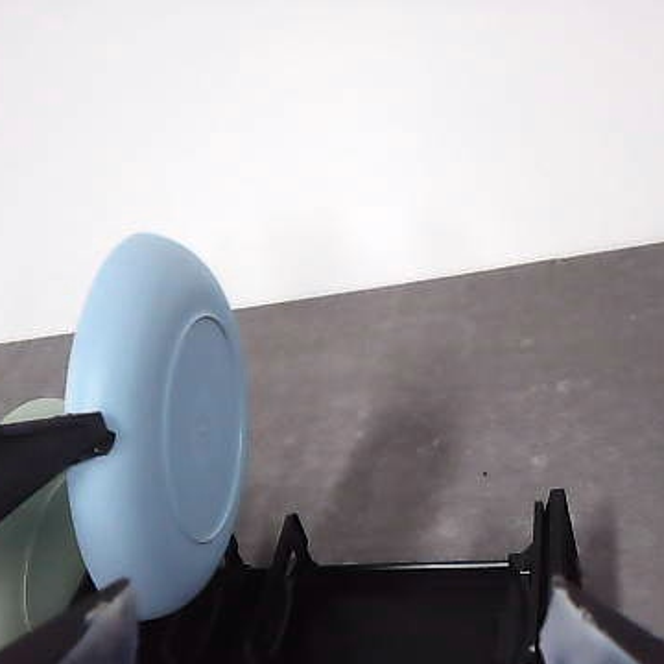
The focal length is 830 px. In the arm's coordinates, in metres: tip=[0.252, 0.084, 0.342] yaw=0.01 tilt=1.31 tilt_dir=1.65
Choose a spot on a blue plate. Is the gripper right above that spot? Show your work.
Blue plate: at (157, 367)
Spot straight below the gripper: below the picture
Offset right in the picture ≈ -0.105 m
Offset up in the picture ≈ 0.229 m
Picture right, in the arm's axes = (cos(yaw), sin(yaw)) = (cos(0.01), sin(0.01)) = (1.000, 0.010)
Picture up, in the arm's axes = (-sin(yaw), cos(yaw)) = (-0.010, 1.000)
Move = offset right * picture right + offset up * picture up = -0.105 * (1.000, 0.010) + 0.229 * (-0.010, 1.000) = (-0.107, 0.228) m
Target = tip + move = (0.252, 0.084) + (-0.107, 0.228) = (0.145, 0.312) m
Length of the move = sqrt((-0.107)^2 + 0.228^2) = 0.252 m
Lined up (within 0.02 m)? 0.252 >= 0.02, so no
